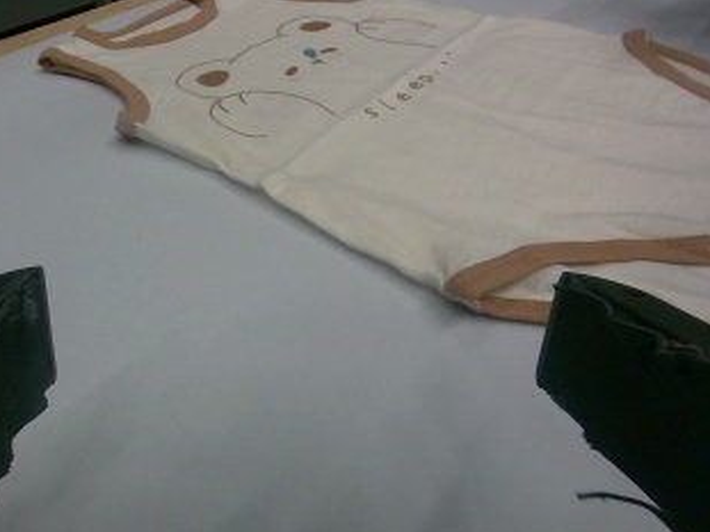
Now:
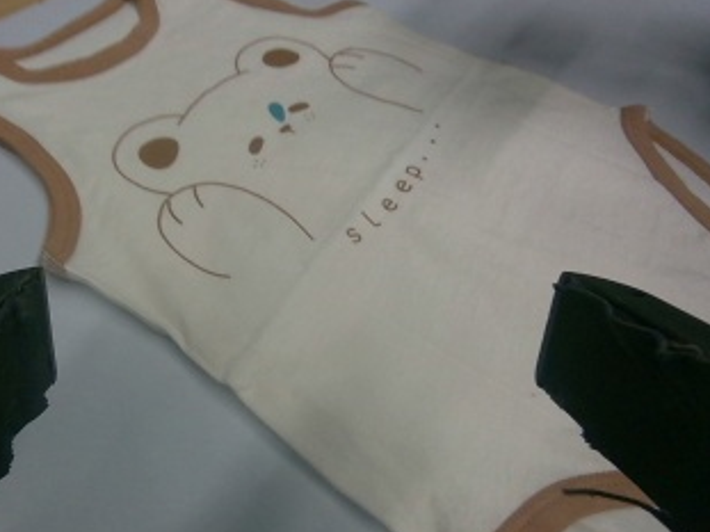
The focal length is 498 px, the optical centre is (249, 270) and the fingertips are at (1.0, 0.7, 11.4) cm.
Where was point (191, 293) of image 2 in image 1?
[233, 144]
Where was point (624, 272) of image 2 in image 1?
[622, 127]
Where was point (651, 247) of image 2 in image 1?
[652, 112]
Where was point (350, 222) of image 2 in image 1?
[368, 105]
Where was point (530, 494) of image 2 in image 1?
[520, 245]
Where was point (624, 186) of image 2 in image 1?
[625, 79]
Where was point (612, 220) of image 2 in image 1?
[613, 98]
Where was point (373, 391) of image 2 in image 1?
[383, 190]
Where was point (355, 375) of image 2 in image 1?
[367, 182]
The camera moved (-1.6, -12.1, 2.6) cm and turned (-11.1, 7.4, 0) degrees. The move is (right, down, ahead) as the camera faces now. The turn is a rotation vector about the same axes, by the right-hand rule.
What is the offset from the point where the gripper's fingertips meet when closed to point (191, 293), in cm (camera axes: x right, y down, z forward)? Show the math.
In image 1: (233, 144)
Lens distortion: small
Without the rotation = (233, 144) rotated by (11.1, -7.4, 0) degrees = (164, 32)
Shift in y = 32 − 293 = -261 px
Pixels from centre = 32 − 270 = -238 px
Depth = (focal length × move down − pixels from centre × move ahead) / shift = (498 × (-12.1) − (-238) × 2.6) / (-261) = (-6025.8 − (-618.8)) / (-261) = -5407 / (-261) = 20.7 cm
Right of the camera = (x − centre x) × depth / focal length = (191 − 249) × 20.7 / 498 = -2.4 cm
Down from the camera = (y − centre y) × depth / focal length = (293 − 270) × 20.7 / 498 = 1.0 cm
Offset = (right, down, depth) − fingertips = (-2.4, 1.0, 20.7) − (1.0, 0.7, 11.4) = (-3.4, 0.3, 9.3) cm
If I closed now, would that point be between the fingertips? no
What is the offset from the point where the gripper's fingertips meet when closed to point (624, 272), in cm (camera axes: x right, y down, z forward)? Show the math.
In image 1: (622, 127)
Lens distortion: small
Without the rotation = (622, 127) rotated by (11.1, -7.4, 0) degrees = (553, 33)
Shift in y = 33 − 272 = -239 px
Pixels from centre = 33 − 270 = -237 px
Depth = (focal length × move down − pixels from centre × move ahead) / shift = (498 × (-12.1) − (-237) × 2.6) / (-239) = (-6025.8 − (-616.2)) / (-239) = -5409.6 / (-239) = 22.6 cm
Right of the camera ≈ 17.3 cm
Down from the camera ≈ 0.1 cm
Offset = (right, down, depth) − fingertips = (17.3, 0.1, 22.6) − (1.0, 0.7, 11.4) = (16.3, -0.6, 11.2) cm
If I closed now, would that point be between the fingertips? no
